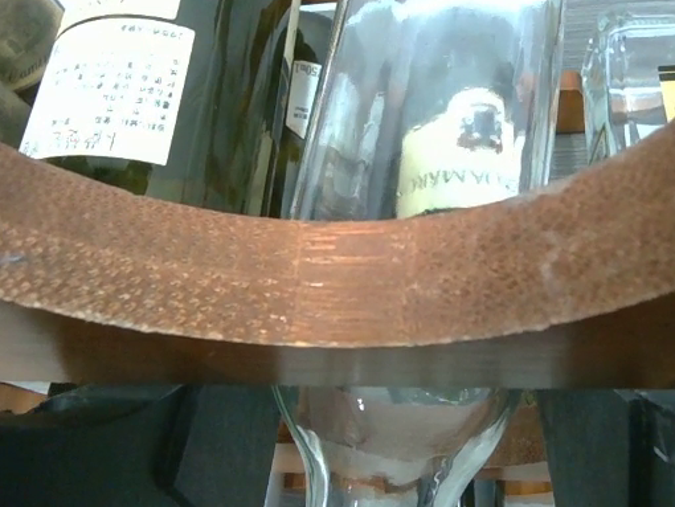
Along the gripper's pointing axis, does a displacement of 3.3 inches bring the fingertips beyond the plane level with the bottle at (151, 121)?
(a) Yes
(b) No
(a)
Holding the camera still, in which sideways direction must the bottle at (151, 121) be moved to be centred in the image?
(a) right
(b) left
(a)
